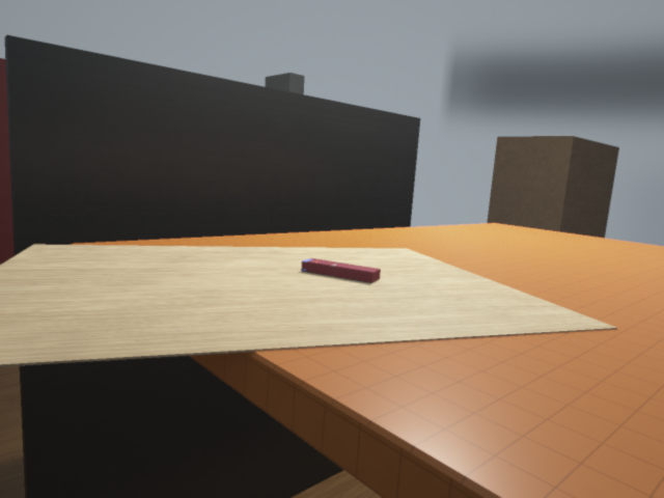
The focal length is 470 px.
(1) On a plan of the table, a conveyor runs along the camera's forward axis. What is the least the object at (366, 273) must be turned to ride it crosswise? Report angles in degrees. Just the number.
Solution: 26
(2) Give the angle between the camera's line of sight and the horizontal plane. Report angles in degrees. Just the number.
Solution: 9
